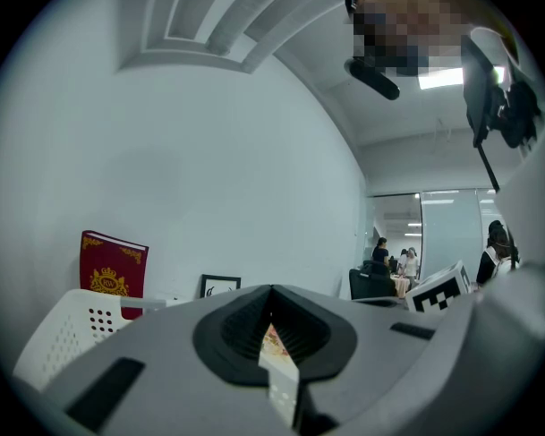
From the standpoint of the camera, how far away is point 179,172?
37.9cm

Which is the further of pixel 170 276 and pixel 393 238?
pixel 393 238

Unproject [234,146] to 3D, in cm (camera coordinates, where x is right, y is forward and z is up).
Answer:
(-15.9, 51.3, 30.0)

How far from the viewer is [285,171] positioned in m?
0.722

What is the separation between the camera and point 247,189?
21.90 inches

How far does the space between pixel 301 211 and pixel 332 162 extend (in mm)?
737

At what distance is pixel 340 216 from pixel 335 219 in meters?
0.155

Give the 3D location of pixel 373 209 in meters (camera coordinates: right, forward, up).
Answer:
(1.985, 2.310, 0.177)

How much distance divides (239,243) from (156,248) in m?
0.297

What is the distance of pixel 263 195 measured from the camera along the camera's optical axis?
61.4cm

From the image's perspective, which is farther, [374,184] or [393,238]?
[393,238]

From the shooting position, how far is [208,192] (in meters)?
0.449

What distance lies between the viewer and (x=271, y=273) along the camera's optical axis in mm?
634

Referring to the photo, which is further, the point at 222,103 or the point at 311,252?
the point at 311,252

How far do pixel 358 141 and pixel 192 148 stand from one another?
326.1cm

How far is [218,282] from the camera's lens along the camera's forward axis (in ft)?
1.443

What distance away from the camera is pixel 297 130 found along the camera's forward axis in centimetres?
81.9
